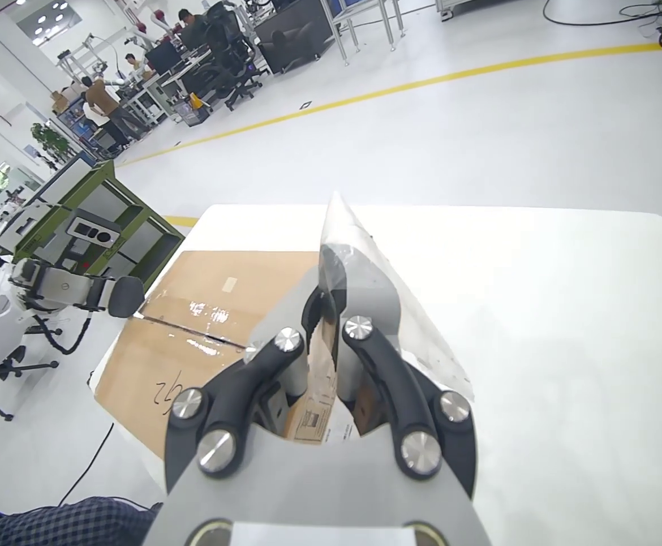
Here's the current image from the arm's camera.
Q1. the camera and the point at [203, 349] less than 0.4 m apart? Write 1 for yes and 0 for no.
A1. 1

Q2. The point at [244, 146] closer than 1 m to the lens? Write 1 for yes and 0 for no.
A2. 0

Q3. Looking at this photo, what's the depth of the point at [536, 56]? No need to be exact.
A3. 1.7 m

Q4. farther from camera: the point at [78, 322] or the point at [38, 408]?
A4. the point at [78, 322]

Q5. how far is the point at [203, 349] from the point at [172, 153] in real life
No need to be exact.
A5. 4.5 m

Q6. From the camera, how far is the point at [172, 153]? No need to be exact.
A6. 3.8 m

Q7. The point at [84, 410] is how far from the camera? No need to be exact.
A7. 1.5 m

